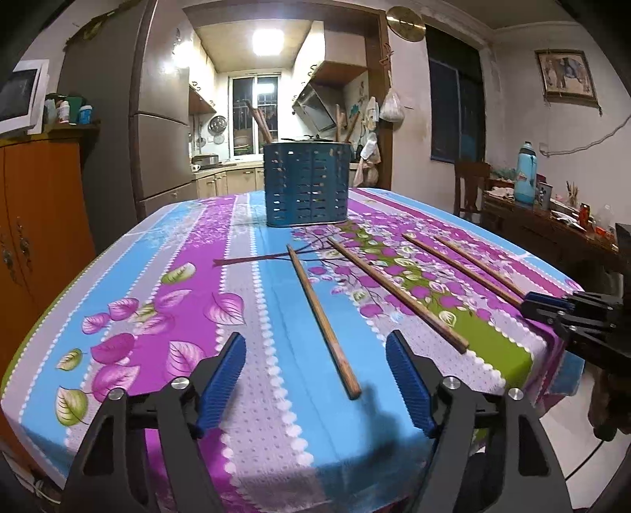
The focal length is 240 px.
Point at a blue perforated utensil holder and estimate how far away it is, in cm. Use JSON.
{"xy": [305, 175], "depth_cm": 36.5}
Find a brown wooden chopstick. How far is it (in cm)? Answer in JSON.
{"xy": [349, 382], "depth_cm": 12.6}
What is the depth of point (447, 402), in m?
0.063
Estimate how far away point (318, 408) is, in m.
0.115
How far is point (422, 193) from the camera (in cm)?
167.3
